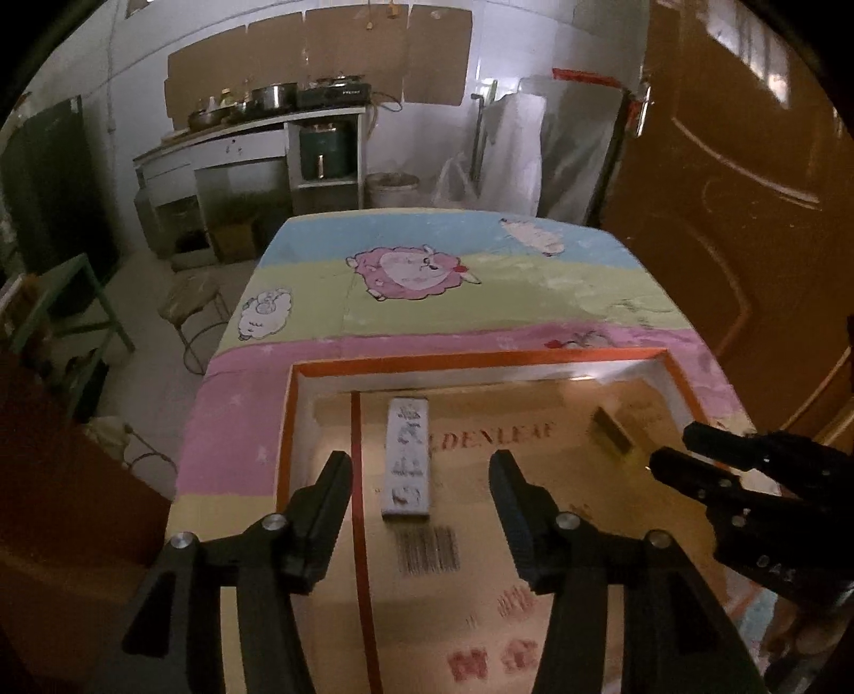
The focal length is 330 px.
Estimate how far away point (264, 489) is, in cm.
17.2
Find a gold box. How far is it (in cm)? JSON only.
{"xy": [614, 435], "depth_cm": 19.7}
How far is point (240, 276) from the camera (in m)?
1.41
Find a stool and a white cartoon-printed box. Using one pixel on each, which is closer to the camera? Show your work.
Stool: at (192, 299), depth ≈ 88.8 cm
White cartoon-printed box: at (407, 443), depth ≈ 18.6 cm
Compare the depths: 18.6 < 88.8
Closer to the camera: white cartoon-printed box
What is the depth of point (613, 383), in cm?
24.0
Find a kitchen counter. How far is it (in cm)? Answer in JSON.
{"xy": [257, 139], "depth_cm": 102.1}
